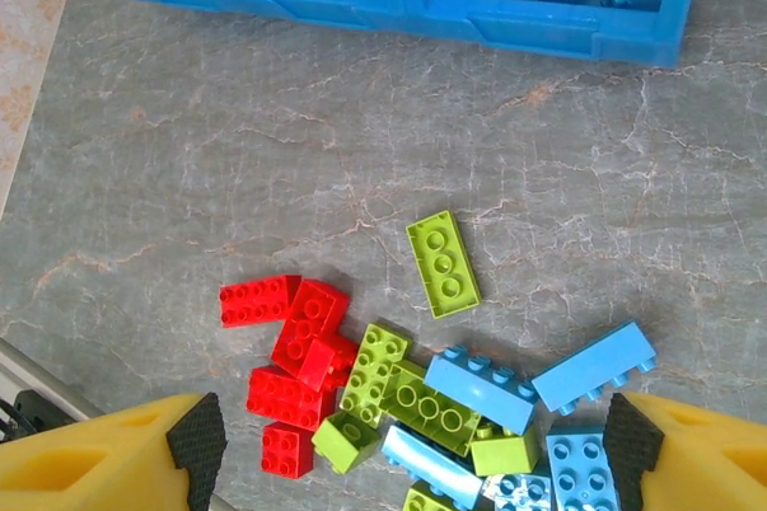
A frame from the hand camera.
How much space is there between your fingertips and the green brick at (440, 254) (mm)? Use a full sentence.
The distance separating the green brick at (440, 254) from the fingertips is 229 millimetres.

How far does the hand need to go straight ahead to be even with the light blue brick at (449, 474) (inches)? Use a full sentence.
To be level with the light blue brick at (449, 474), the gripper must still advance 4.9 inches.

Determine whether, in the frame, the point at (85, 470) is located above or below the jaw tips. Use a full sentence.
In the frame, the point at (85, 470) is below the jaw tips.

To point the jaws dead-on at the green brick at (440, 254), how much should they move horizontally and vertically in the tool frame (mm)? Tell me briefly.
Shift 19 millimetres to the right and 83 millimetres down.

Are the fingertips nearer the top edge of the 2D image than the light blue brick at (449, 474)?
Yes.

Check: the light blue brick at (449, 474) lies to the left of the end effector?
no

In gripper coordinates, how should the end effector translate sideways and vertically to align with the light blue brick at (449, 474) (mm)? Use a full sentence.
It's 22 millimetres to the right and 180 millimetres down in the gripper's frame.

